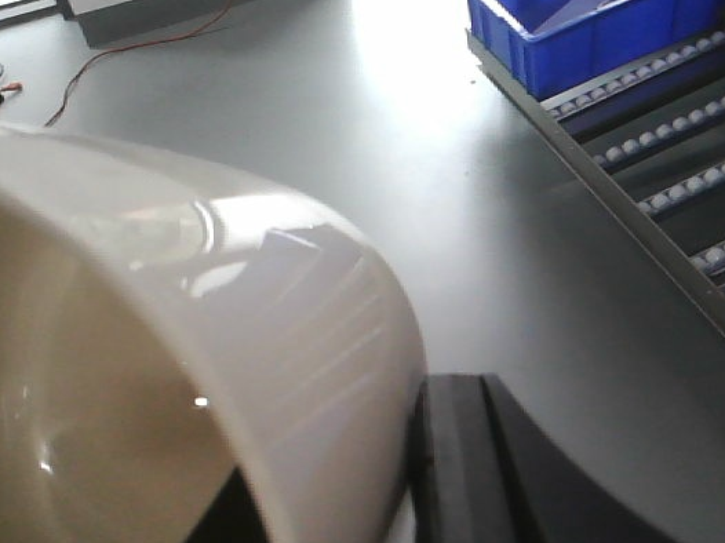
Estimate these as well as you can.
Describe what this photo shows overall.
A blurry, glossy, cream-colored rounded object with a brownish inner area fills the lower left, with something dark beside it. Behind it is a smooth grey surface with a thin reddish wire near the top left. At the upper right, a blue plastic bin sits by a rack with rows of small pale rollers.
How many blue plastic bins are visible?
One
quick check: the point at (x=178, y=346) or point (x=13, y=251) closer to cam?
the point at (x=178, y=346)
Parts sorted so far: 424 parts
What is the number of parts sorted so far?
424 parts
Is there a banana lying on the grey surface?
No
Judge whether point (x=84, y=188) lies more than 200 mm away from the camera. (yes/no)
no
